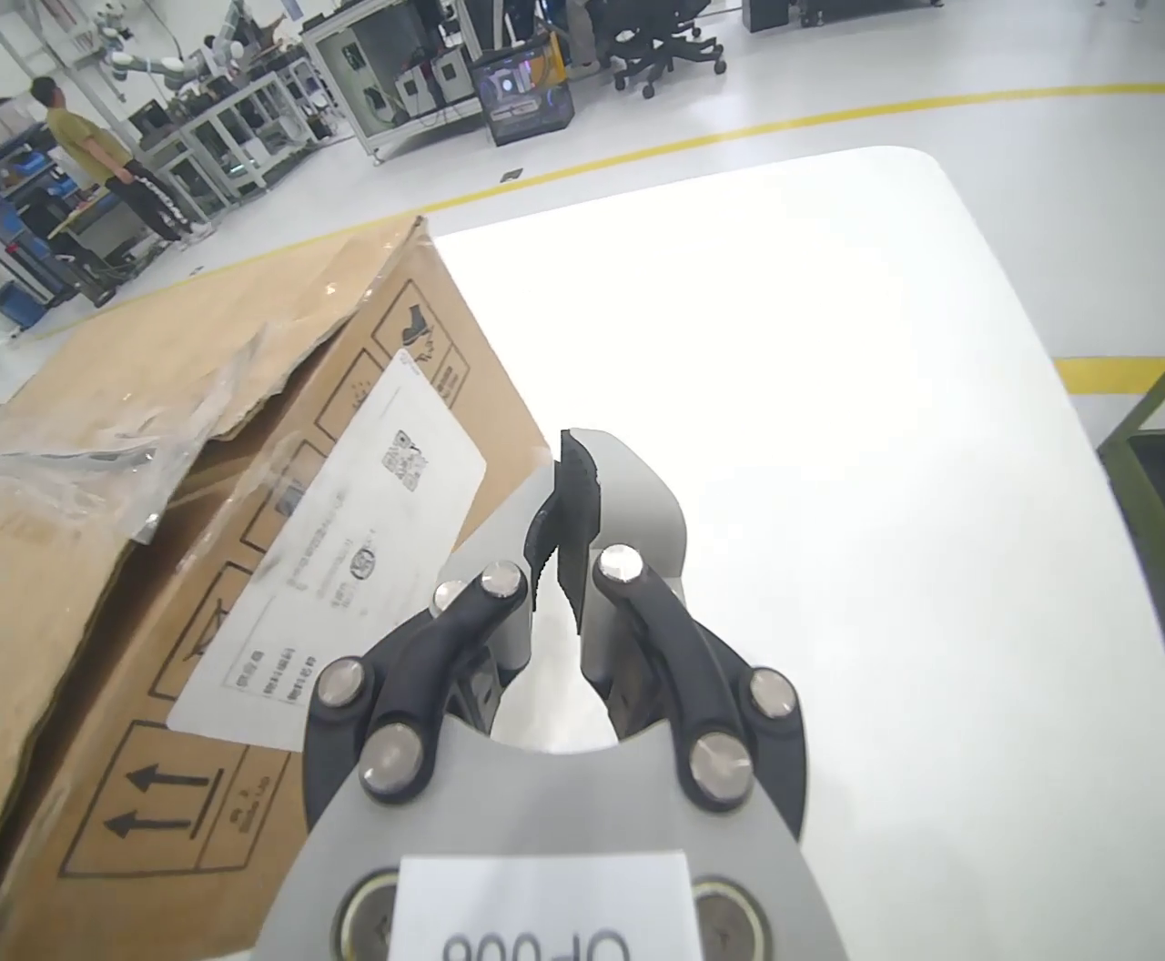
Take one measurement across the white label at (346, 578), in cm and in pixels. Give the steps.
Actual size ~ 12.3 cm
Endpoints: (244, 743), (450, 412)
Apparent size = sqrt((450 - 244)**2 + (743 - 412)**2) = 390 px
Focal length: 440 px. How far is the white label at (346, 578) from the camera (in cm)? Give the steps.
Depth = focal length * actual size / apparent size = 440 * 12.3 / 390 = 13.9 cm
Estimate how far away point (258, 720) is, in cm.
11.4
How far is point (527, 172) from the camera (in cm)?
214.9
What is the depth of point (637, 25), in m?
2.228
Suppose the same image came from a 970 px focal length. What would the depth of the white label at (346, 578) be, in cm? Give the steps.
Depth = focal length * actual size / apparent size = 970 * 12.3 / 390 = 30.6 cm
